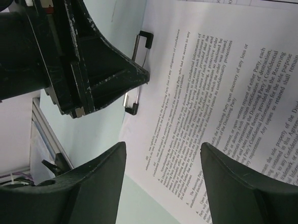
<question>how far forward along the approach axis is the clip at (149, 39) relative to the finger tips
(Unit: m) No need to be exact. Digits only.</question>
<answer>0.13</answer>
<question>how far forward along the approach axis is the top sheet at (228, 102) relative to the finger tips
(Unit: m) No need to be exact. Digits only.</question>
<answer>0.04</answer>
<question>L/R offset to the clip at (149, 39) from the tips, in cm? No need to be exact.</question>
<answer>2 to the left</answer>
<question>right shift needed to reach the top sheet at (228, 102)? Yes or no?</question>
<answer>yes</answer>
